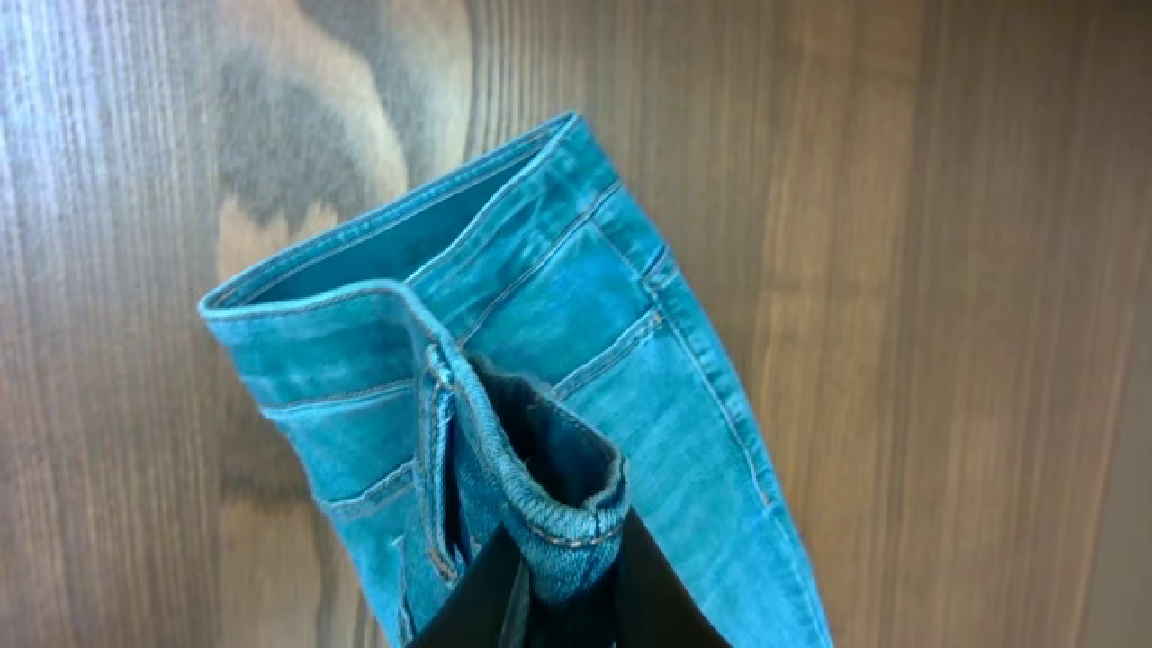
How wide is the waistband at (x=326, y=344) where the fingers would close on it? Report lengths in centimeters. Roughly 6.6 cm
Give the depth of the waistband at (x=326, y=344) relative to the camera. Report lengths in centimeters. Roughly 23.9 cm
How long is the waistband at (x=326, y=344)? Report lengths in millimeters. Roughly 187 mm
